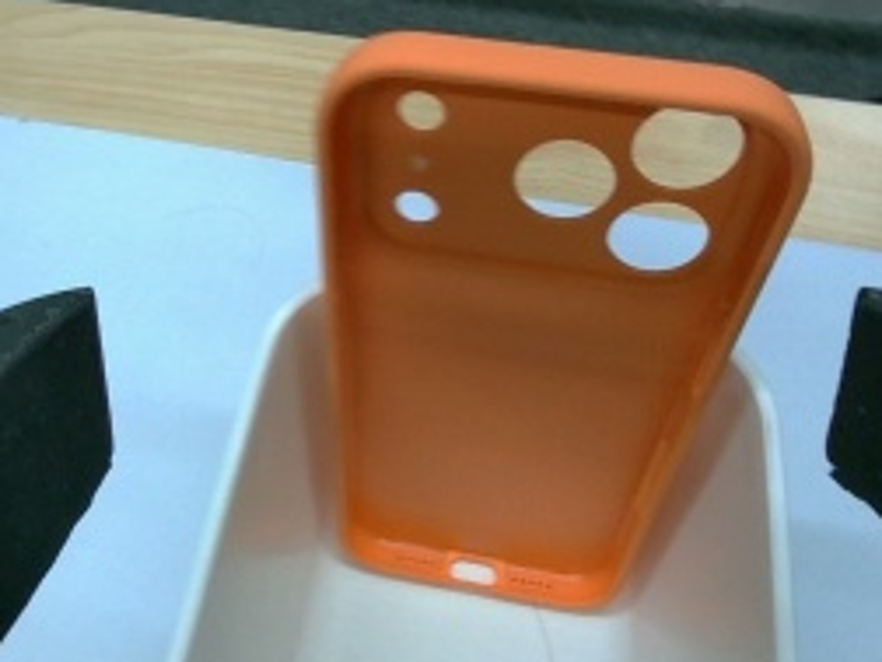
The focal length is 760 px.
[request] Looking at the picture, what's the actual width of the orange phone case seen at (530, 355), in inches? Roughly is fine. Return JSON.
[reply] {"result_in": 3}
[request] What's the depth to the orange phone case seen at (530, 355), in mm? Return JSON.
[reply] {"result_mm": 153}
